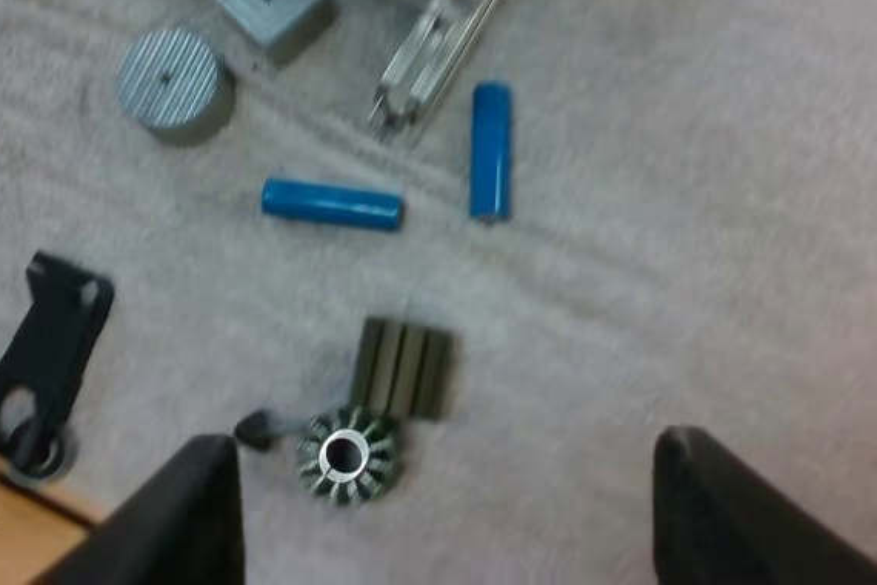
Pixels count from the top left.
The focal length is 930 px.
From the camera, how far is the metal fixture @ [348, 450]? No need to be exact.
roughly 38 centimeters
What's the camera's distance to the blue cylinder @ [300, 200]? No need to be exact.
roughly 43 centimeters
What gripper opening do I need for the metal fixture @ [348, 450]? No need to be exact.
roughly 4 centimeters
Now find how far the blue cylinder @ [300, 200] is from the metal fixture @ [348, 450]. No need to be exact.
roughly 12 centimeters
